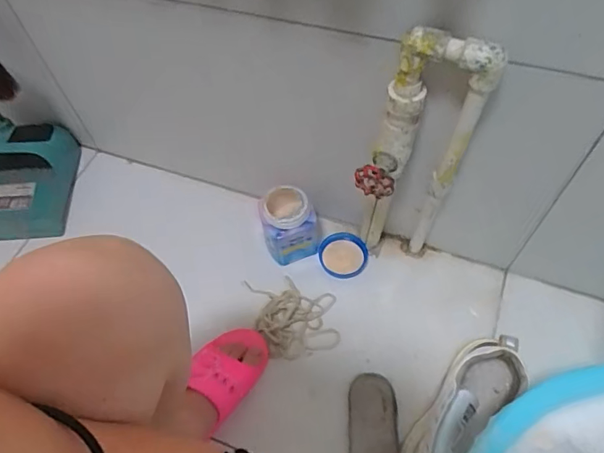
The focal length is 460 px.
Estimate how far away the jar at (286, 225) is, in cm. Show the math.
Opposite edges: (275, 187), (302, 258)
True size ~ 12.2 cm
Size in pixels = sqrt((302 - 275)**2 + (258 - 187)**2) = 76 px
Depth = focal length * true size / size in pixels = 460 * 12.2 / 76 = 73.8 cm
